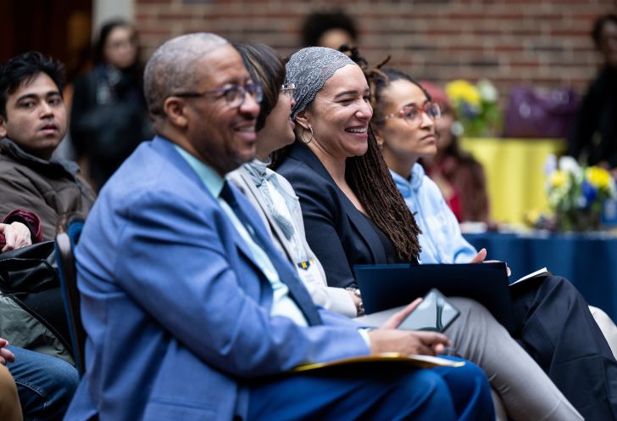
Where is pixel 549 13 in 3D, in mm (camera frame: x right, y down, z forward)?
(1827, -1493, 17078)

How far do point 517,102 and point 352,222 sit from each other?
346 inches

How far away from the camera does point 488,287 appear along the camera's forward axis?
21.2ft

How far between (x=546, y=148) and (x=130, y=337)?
36.0 ft

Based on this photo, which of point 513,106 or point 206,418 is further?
point 513,106

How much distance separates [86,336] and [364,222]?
227 cm

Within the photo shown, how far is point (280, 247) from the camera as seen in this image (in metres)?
6.51

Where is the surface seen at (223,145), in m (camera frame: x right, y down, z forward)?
(-0.21, -0.16, 5.64)

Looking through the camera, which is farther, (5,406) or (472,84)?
(472,84)

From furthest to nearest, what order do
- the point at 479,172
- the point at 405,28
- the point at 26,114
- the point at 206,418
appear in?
the point at 405,28
the point at 479,172
the point at 26,114
the point at 206,418

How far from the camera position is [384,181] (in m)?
8.61

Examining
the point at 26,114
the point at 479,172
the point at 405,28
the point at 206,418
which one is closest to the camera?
the point at 206,418

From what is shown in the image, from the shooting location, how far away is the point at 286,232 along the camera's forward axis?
6797mm

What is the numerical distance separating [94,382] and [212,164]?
2.10 ft

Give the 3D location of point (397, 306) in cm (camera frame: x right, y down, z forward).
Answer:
(25, 28, 647)

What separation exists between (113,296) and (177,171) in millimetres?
373

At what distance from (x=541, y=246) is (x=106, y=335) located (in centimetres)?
681

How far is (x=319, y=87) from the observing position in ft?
26.8

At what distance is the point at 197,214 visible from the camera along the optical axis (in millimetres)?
5340

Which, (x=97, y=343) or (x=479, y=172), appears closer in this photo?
(x=97, y=343)

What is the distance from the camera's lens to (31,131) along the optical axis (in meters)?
8.55

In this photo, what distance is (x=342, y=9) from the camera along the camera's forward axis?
53.1ft

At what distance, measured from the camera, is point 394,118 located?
977cm
